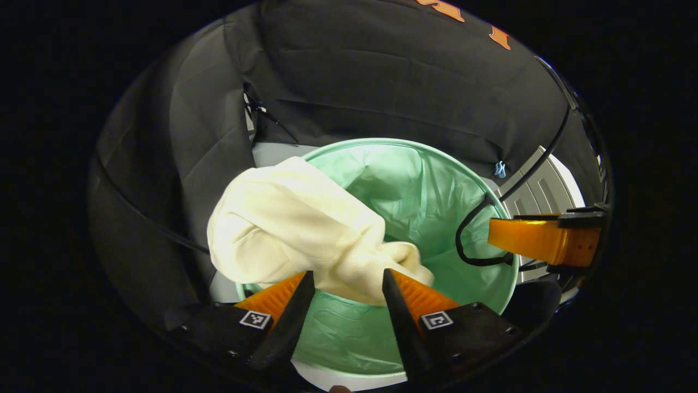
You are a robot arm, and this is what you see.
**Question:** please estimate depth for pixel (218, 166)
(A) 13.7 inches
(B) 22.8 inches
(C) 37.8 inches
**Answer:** B

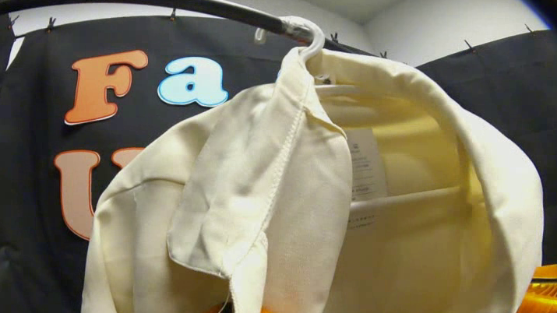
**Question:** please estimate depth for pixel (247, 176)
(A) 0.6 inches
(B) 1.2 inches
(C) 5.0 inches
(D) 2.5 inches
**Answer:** C

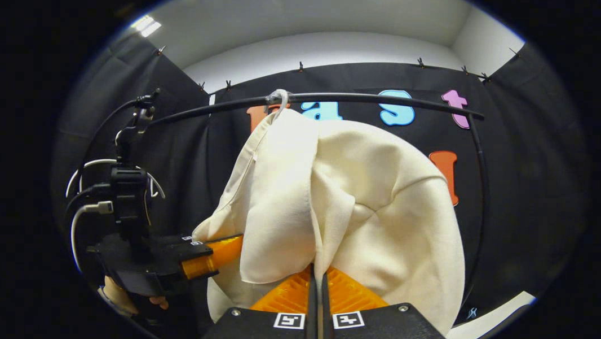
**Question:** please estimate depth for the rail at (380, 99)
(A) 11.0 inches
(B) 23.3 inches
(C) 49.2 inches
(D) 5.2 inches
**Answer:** A

